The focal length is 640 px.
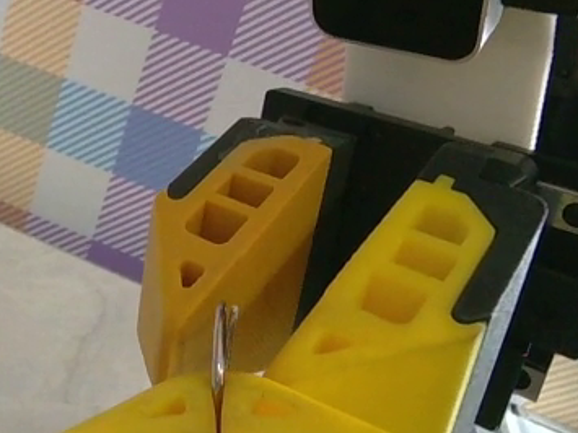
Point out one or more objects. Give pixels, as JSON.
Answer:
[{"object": "keyring", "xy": [222, 368]}]

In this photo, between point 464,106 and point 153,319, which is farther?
point 464,106

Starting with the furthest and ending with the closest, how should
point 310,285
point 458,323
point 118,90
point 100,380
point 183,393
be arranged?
point 118,90
point 100,380
point 310,285
point 458,323
point 183,393

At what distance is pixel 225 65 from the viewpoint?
686mm

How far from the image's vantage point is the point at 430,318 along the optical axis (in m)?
0.109

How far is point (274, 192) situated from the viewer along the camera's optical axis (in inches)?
5.32

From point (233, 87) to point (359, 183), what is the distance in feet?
1.794

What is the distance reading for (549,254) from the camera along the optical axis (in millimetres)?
161

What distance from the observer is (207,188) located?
0.135 metres

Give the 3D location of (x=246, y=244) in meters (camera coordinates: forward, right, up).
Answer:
(0.122, -0.008, -0.005)

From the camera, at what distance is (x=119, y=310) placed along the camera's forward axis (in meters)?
0.623

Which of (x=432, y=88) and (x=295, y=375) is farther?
(x=432, y=88)

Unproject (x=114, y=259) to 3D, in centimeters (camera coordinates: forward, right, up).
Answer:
(76.9, -21.3, -5.3)

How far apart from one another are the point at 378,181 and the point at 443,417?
0.071m

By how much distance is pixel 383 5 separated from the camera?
5.90 inches

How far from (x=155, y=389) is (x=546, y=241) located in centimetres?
11.1

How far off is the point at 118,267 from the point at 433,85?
2.167ft

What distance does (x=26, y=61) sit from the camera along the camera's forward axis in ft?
2.324
